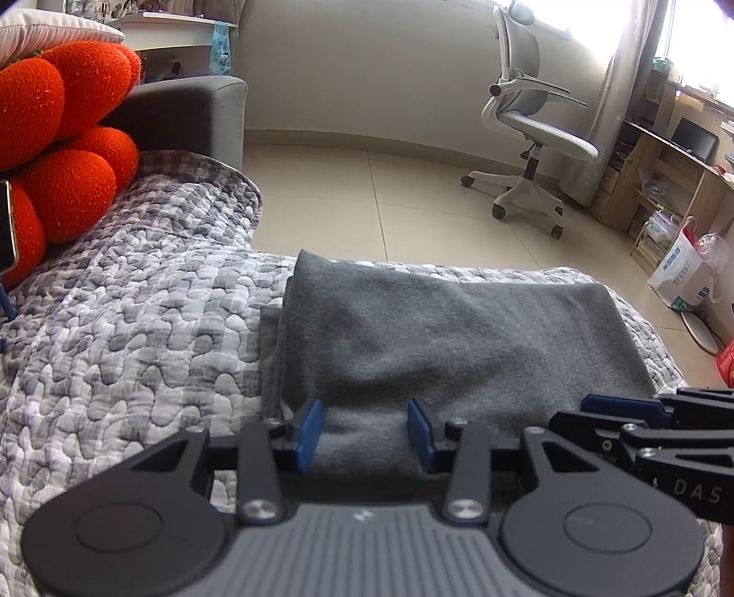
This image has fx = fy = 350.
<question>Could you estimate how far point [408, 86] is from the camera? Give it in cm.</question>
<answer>about 168.8 cm</answer>
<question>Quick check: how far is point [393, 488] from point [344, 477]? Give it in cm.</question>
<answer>about 2.2 cm</answer>
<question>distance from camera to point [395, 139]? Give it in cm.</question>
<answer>about 188.3 cm</answer>
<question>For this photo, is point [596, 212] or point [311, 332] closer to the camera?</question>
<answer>point [311, 332]</answer>
